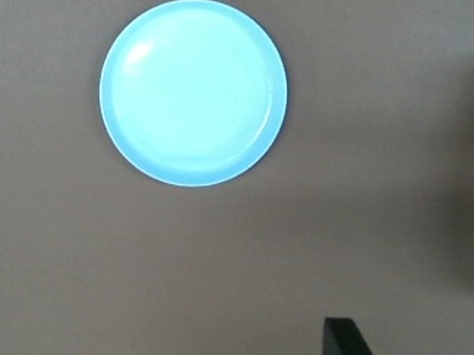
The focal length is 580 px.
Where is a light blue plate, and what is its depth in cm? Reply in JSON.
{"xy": [192, 89], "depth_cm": 58.6}
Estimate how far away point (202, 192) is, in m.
0.602
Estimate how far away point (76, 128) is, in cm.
59.6
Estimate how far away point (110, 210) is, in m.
0.605
